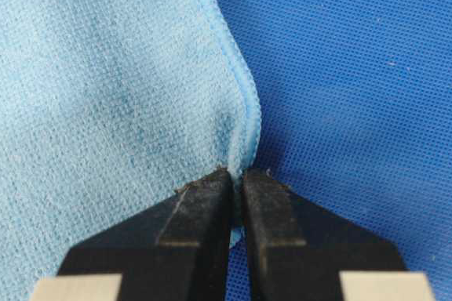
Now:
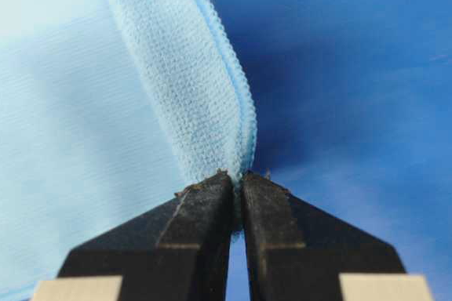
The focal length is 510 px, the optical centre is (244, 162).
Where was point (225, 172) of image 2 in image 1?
moved
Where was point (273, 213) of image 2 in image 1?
on the gripper
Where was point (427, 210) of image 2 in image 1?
hidden
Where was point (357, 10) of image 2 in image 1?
out of view
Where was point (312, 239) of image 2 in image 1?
on the gripper
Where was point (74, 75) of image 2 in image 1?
out of view
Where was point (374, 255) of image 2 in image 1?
on the gripper
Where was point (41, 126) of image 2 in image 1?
out of view
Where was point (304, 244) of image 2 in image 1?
on the gripper
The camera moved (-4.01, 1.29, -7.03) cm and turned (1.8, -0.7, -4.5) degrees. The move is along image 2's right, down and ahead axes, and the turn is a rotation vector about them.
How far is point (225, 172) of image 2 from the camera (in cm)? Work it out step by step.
Match in image 1: it moved, so can't triangulate
Depth ~ 15.2 cm
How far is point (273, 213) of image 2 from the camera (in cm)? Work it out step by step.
Match in image 1: it moves with the camera, so can't triangulate
Depth ~ 10.8 cm
